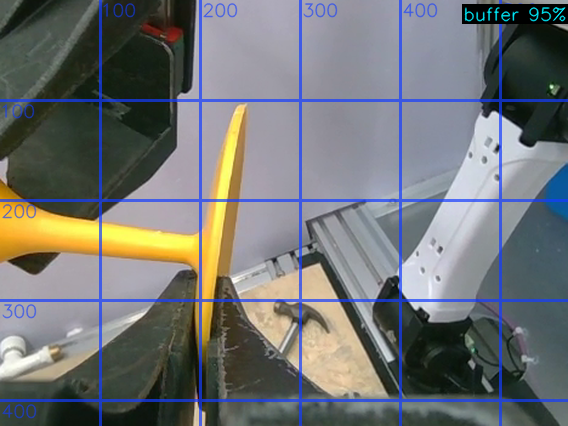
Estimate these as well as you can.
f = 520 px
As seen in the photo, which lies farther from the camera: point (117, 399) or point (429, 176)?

Point (429, 176).

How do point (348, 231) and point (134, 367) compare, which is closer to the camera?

Point (134, 367).

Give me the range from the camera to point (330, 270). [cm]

About 77.9 cm.

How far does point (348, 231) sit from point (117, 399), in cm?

About 75.7 cm.

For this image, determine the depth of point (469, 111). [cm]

About 79.5 cm.

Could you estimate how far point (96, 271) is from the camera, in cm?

About 76.2 cm.

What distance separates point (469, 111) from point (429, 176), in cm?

About 11.9 cm.

